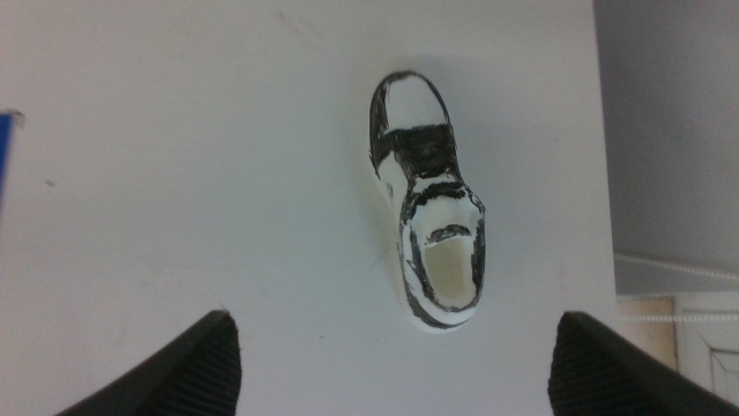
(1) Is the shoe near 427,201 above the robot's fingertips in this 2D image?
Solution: yes
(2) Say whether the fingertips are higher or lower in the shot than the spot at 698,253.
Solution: lower
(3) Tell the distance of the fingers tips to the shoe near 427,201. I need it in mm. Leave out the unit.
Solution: 166
